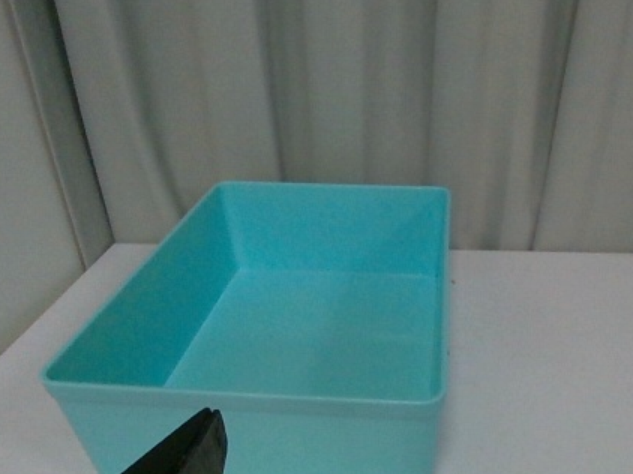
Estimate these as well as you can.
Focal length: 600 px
> Which side would I find the turquoise plastic storage bin located at x=308, y=368 on relative to my fingers, left or right?
Left
> How far must the jaws travel forward to reach the level of the turquoise plastic storage bin located at x=308, y=368? (Unit: centimetres) Roughly is fine.
33 centimetres
